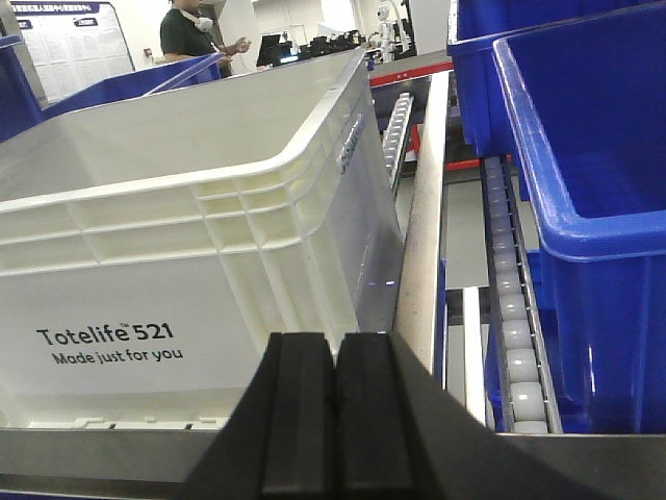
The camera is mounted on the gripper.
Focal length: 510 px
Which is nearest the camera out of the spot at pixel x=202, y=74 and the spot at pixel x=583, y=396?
The spot at pixel x=583, y=396.
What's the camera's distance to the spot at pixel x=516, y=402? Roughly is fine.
381 mm.
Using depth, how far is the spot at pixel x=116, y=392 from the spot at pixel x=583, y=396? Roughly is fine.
355 mm.
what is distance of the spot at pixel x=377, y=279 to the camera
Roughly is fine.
483 mm.
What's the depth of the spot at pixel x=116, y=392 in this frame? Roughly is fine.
432 mm.
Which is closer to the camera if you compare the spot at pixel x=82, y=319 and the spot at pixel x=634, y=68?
The spot at pixel x=82, y=319.
